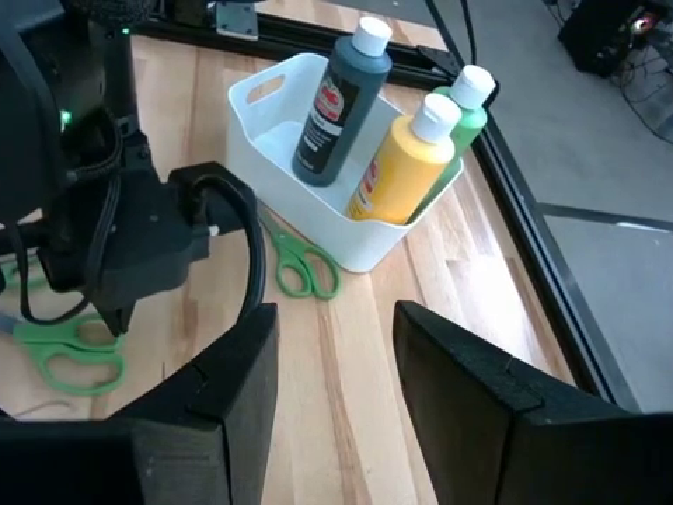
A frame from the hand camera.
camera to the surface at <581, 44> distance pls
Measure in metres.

Roughly 3.22 metres

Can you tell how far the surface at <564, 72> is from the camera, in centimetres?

Roughly 315 centimetres

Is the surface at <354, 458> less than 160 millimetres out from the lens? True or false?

False

